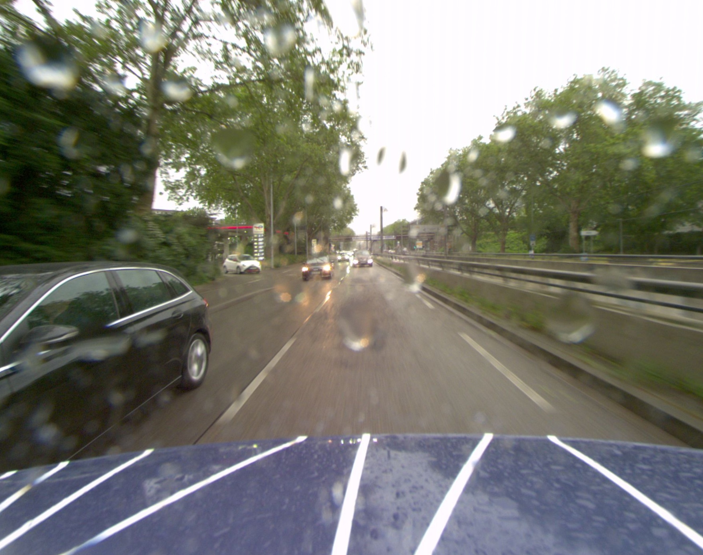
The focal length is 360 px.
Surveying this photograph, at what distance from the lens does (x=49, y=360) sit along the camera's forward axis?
93.3 inches

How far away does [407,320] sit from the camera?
8698 mm

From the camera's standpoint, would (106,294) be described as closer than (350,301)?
Yes

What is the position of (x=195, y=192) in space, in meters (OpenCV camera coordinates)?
(-14.85, -8.19, 35.00)

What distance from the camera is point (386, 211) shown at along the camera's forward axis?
142 ft

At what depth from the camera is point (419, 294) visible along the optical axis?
1349cm

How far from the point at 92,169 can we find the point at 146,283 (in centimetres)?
940

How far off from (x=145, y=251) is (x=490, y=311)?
11852 mm

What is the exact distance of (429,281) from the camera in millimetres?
14686

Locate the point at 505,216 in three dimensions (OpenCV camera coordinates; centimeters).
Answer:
(2683, -1063, 6094)

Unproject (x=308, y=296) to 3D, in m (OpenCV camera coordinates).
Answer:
(-1.58, 0.68, 13.93)

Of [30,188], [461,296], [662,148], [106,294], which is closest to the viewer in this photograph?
[106,294]

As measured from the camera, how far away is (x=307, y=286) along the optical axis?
17960 millimetres

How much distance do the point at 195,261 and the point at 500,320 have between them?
16094 millimetres

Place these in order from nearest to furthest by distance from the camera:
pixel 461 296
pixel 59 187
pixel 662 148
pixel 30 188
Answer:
1. pixel 461 296
2. pixel 30 188
3. pixel 59 187
4. pixel 662 148

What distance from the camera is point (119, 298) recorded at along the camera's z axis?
11.3ft

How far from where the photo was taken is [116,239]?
1299cm

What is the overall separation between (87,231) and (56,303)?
11.3 metres

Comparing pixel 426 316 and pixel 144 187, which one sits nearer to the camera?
pixel 426 316

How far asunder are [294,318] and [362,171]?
105 feet

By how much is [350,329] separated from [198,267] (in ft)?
44.5

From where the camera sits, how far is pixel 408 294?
13.7 metres

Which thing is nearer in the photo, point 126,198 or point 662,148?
point 126,198
